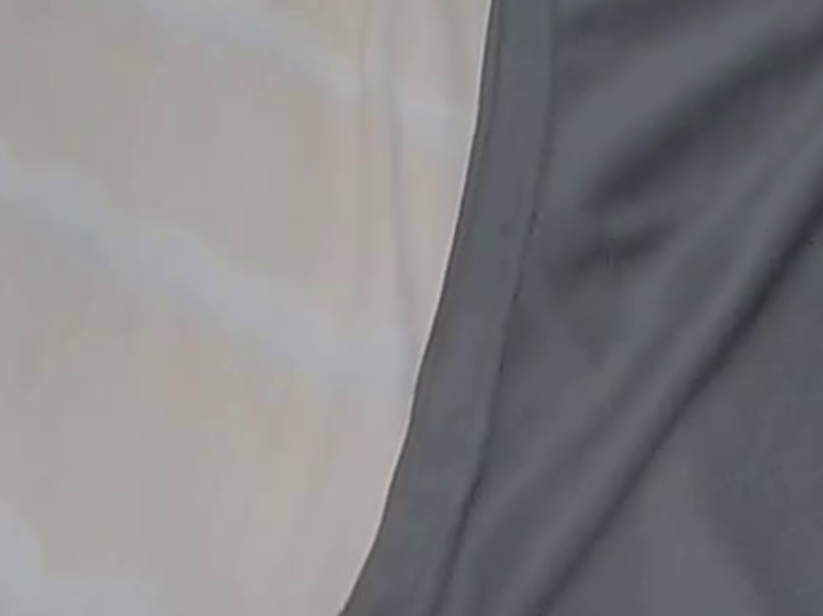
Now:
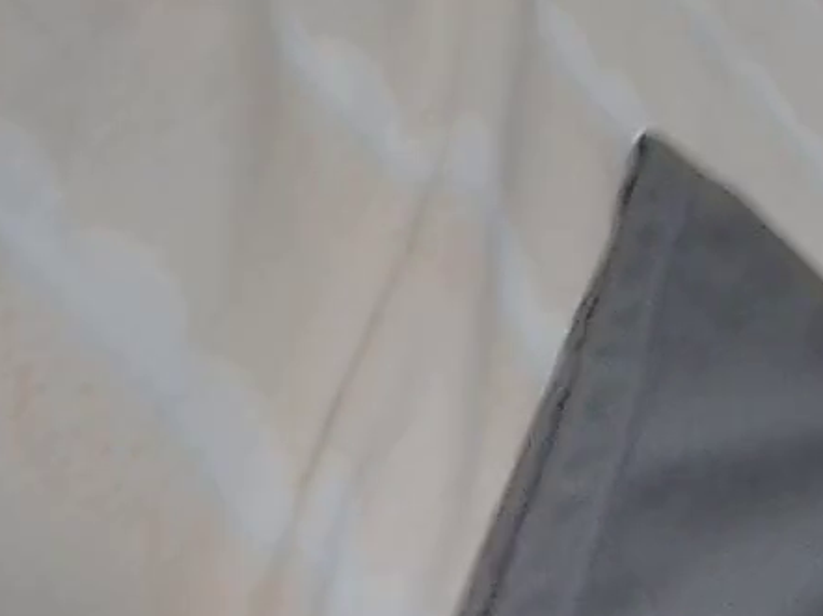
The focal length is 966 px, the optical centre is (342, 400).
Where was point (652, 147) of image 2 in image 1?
out of view
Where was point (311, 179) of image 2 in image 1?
out of view
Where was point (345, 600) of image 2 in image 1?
[408, 109]
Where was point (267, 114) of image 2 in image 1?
out of view
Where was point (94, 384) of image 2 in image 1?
[228, 49]
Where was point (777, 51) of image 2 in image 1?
out of view
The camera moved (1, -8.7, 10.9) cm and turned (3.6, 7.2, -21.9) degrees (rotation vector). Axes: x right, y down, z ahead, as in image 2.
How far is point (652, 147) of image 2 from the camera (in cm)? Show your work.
Same point in image 1: out of view, so can't triangulate
Depth ≈ 22.6 cm
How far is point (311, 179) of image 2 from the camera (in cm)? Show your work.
Same point in image 1: out of view, so can't triangulate
Depth ≈ 17.9 cm
